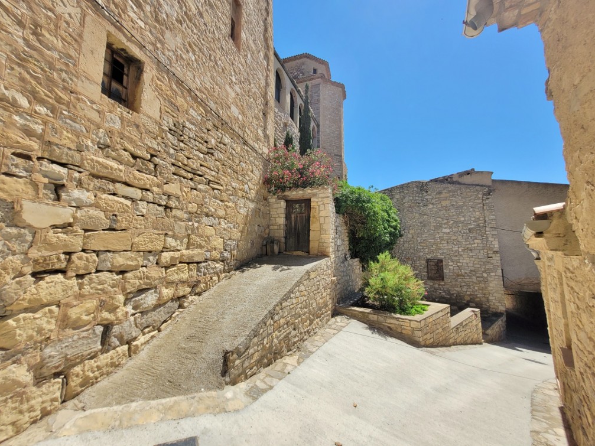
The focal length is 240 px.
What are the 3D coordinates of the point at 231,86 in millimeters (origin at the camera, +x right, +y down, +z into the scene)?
(-1549, -3201, 5651)

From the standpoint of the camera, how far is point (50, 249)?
2332 mm

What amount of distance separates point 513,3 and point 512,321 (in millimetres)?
15211

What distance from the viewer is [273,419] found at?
2.70 m

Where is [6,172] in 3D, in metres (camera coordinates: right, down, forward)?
(-2.51, -0.43, 2.07)

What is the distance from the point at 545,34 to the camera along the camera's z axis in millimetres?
2359

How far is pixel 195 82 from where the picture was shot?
4.49 meters

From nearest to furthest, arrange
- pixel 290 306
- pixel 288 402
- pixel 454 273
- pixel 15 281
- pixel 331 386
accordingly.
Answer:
pixel 15 281, pixel 288 402, pixel 331 386, pixel 290 306, pixel 454 273

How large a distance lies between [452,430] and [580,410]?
1.40 m

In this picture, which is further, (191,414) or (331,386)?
(331,386)

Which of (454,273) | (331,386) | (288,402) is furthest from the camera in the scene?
(454,273)

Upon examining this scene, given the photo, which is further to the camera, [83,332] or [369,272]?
[369,272]

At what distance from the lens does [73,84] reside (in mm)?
2601

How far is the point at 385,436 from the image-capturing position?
2.78 m

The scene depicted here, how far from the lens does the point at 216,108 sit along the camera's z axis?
5033 millimetres

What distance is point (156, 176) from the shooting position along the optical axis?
354 cm

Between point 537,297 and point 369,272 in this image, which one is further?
point 537,297

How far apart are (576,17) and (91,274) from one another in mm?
5019

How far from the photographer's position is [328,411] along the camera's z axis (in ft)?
9.95

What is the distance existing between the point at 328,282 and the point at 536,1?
18.7ft

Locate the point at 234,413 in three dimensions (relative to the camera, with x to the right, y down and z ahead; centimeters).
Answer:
(-68, 206, 261)

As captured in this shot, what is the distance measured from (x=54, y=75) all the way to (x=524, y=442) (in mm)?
6826

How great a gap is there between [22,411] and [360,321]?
19.9 ft
